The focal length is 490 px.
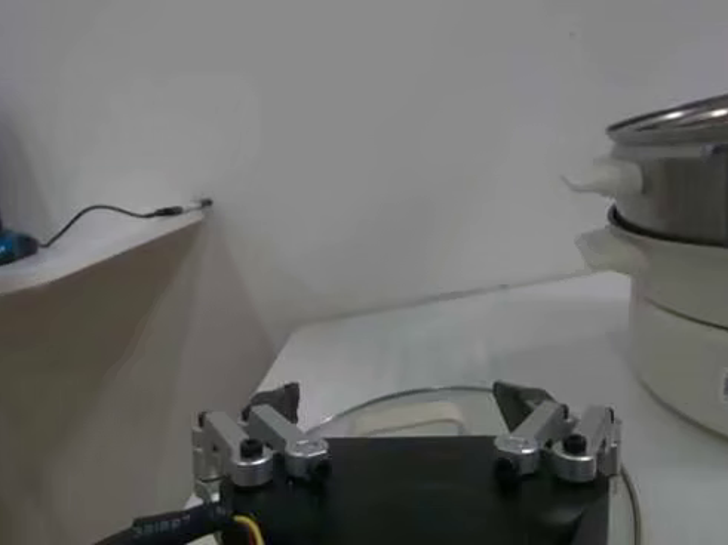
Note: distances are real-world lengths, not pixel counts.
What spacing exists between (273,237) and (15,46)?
0.461 meters

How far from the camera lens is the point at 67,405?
2.810 ft

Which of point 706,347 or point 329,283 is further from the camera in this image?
point 329,283

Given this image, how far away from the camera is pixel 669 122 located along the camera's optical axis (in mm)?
444

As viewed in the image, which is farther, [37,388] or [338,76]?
[37,388]

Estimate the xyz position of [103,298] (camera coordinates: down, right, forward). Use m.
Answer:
(0.042, -0.423, 0.793)

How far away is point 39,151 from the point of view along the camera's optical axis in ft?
2.458

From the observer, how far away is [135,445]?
0.865 m

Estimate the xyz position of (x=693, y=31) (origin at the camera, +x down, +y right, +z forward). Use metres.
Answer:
(-0.297, 0.406, 0.591)

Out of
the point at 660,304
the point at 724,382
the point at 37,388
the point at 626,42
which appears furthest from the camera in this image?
the point at 37,388

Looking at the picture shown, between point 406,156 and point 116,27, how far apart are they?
17.48 inches

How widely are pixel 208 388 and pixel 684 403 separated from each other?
27.07 inches

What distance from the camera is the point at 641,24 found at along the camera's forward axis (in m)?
0.597

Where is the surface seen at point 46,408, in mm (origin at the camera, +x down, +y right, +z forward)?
(240, -563, 863)

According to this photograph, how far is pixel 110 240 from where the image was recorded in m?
0.556

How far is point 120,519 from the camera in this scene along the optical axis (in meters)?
0.917

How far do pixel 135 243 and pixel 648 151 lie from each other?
20.51 inches

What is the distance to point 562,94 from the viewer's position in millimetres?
634

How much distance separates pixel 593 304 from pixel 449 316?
7.16 inches

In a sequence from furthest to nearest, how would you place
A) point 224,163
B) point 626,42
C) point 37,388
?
point 37,388
point 224,163
point 626,42

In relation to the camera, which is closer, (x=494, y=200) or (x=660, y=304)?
(x=660, y=304)

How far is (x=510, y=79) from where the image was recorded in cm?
63.7

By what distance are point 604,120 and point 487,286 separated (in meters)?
0.272
